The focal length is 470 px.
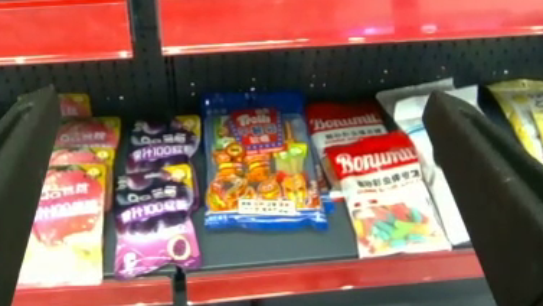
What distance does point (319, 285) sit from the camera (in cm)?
64.0

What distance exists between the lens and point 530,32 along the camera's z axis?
0.328m

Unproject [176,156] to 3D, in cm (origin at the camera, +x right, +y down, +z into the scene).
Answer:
(-14.0, 0.7, 67.9)

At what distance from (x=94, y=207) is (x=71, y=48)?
1.208 feet

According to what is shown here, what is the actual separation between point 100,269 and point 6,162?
0.534 meters

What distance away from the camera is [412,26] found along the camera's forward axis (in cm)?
31.2

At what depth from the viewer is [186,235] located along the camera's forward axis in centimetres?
60.5

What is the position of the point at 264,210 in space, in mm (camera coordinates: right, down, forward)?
(-11, 75, 623)

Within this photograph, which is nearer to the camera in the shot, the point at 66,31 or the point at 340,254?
the point at 66,31

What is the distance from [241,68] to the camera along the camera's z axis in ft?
2.379

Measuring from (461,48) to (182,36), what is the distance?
625 mm

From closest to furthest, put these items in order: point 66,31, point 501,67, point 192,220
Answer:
point 66,31 → point 192,220 → point 501,67

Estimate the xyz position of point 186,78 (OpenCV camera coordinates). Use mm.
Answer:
(-133, -115, 719)

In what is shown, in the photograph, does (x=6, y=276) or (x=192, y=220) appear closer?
(x=6, y=276)

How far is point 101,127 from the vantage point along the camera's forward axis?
0.706 meters

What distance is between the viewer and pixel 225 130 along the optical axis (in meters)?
0.695

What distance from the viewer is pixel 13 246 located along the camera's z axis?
0.091 m

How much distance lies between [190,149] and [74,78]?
8.30 inches

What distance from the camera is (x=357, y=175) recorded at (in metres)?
0.667

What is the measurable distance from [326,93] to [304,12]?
0.513 metres

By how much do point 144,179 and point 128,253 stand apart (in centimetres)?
11.3

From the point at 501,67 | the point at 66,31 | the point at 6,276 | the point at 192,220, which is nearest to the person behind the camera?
the point at 6,276
